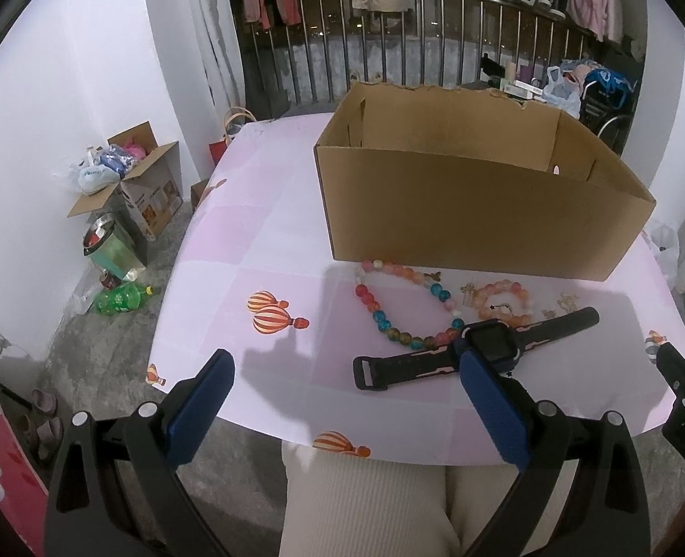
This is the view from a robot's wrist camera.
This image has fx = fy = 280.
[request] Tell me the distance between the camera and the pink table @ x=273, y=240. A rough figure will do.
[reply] 11in
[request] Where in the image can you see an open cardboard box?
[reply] x=473, y=212
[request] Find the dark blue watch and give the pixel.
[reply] x=491, y=344
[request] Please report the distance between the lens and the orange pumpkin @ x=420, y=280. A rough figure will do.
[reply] not found
